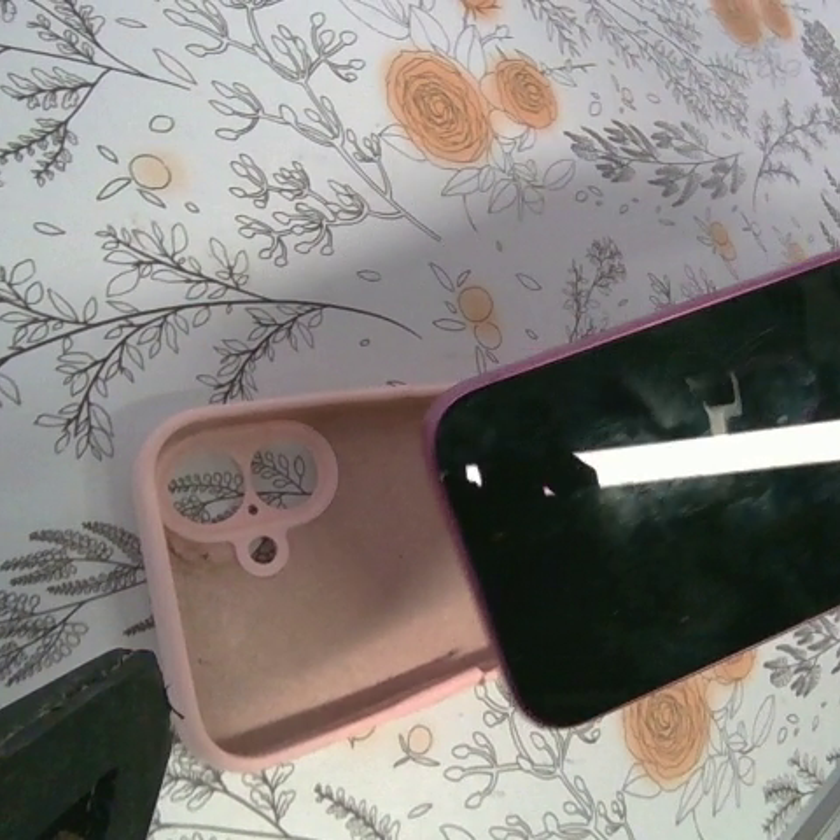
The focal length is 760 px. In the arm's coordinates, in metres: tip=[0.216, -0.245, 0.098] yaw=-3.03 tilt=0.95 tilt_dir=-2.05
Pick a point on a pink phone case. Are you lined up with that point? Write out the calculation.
Pink phone case: pixel (282, 606)
Spot straight below the gripper: (266, 681)
Gap right in the image ~ 0.003 m
Gap up in the image ~ 0.016 m
Image right, in the arm's axes = (cos(yaw), sin(yaw)) = (cos(-3.03), sin(-3.03)) = (-0.994, -0.111)
Image up, in the arm's axes = (-sin(yaw), cos(yaw)) = (0.111, -0.994)
Move = gap right * image right + gap up * image up = 0.003 * (-0.994, -0.111) + 0.016 * (0.111, -0.994) = (-0.001, -0.016) m
Target = tip + move = (0.216, -0.245) + (-0.001, -0.016) = (0.215, -0.261) m
Length of the move = sqrt((-0.001)**2 + (-0.016)**2) = 0.016 m
Lined up (within 0.02 m)? 0.016 < 0.02, so yes
